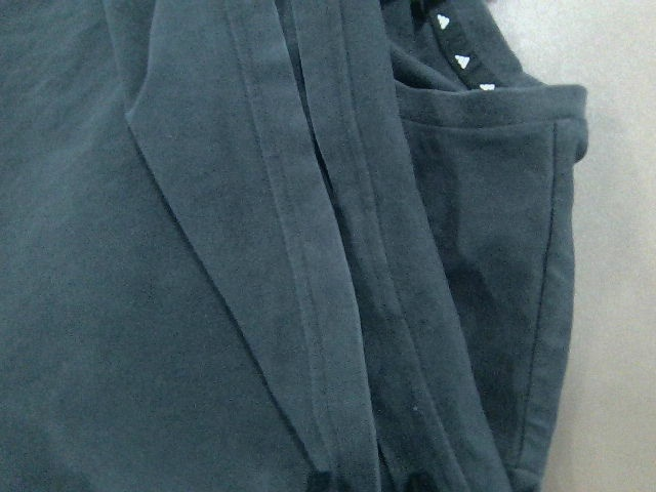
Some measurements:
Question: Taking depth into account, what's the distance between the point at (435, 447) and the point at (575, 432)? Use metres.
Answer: 0.055 metres

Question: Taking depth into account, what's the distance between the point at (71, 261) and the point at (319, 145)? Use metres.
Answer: 0.116 metres

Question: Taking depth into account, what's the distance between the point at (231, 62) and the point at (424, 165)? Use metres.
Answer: 0.089 metres

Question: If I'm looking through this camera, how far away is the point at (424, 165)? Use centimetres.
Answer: 18.5 centimetres

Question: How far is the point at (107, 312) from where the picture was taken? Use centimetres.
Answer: 18.9 centimetres

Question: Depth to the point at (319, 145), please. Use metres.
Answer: 0.176 metres

